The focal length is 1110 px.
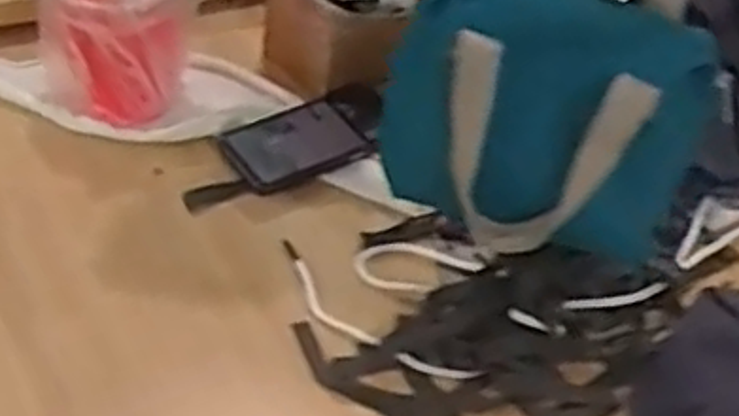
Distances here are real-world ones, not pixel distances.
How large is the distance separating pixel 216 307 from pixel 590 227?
285 millimetres

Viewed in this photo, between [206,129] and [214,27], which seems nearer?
[206,129]

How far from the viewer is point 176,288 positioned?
84.4cm

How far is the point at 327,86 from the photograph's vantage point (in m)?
0.99

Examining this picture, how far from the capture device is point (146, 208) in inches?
35.04

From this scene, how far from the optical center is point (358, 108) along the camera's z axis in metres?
0.98

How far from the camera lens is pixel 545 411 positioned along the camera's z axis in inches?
30.77

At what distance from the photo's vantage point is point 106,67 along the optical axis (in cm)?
90.6

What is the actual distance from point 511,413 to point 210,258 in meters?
0.26

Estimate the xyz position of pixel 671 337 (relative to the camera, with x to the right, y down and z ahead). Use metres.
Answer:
(0.222, 0.096, 0.826)

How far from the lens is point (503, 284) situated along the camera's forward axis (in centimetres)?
82.0

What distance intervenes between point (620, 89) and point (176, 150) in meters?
0.42

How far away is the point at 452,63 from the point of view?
0.68 meters

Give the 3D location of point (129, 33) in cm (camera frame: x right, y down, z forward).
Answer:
(-18.9, -13.7, 87.4)

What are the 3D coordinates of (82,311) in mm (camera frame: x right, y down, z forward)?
(-216, 77, 823)

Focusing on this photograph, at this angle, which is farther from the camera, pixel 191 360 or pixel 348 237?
pixel 348 237

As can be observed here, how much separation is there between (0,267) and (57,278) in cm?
4.4

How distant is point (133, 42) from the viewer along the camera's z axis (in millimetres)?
883

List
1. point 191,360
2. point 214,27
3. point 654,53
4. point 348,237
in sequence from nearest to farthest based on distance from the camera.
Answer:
point 654,53, point 191,360, point 348,237, point 214,27

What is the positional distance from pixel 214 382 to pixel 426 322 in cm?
15.9

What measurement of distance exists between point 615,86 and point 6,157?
0.51 metres

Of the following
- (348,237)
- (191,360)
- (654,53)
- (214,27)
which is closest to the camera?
(654,53)

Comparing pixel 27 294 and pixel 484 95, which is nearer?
pixel 484 95
